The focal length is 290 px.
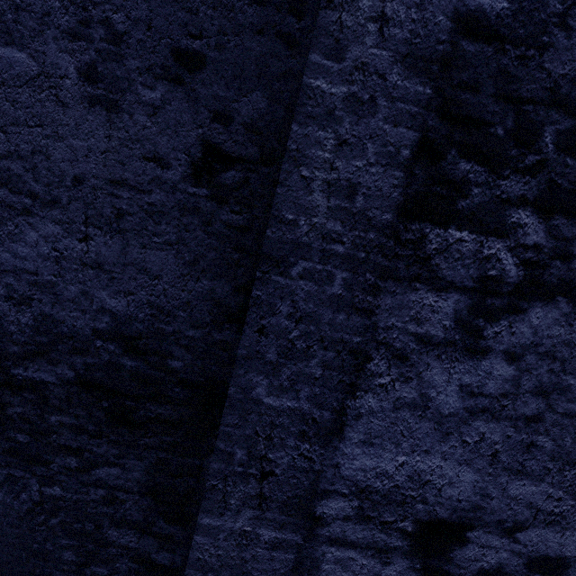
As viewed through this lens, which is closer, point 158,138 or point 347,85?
point 347,85

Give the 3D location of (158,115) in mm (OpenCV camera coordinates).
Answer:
(-743, -992, 1657)

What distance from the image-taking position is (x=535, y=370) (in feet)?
3.60

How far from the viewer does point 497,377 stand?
3.60ft

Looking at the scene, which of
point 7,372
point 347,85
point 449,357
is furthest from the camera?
point 7,372

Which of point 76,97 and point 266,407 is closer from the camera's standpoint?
point 266,407

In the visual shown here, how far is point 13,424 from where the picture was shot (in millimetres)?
1837

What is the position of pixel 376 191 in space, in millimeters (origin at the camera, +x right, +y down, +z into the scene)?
(317, -346, 1029)

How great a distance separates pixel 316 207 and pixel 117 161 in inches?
53.0

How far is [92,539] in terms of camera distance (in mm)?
1962

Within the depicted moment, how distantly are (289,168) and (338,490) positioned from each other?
1.24m

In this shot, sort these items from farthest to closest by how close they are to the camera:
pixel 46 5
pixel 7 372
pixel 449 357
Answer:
pixel 7 372 > pixel 46 5 > pixel 449 357

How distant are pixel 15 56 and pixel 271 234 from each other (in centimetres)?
188

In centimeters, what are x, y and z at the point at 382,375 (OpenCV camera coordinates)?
(36, 33, 109)

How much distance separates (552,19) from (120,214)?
82.5 inches

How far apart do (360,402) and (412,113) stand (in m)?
1.06

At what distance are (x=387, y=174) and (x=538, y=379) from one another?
3.18 ft

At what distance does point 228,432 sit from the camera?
1098 mm

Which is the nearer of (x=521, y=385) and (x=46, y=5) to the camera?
(x=521, y=385)

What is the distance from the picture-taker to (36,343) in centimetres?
178

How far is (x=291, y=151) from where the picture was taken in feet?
3.32

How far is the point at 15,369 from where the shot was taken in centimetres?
179

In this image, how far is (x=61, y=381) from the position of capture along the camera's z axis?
71.6 inches
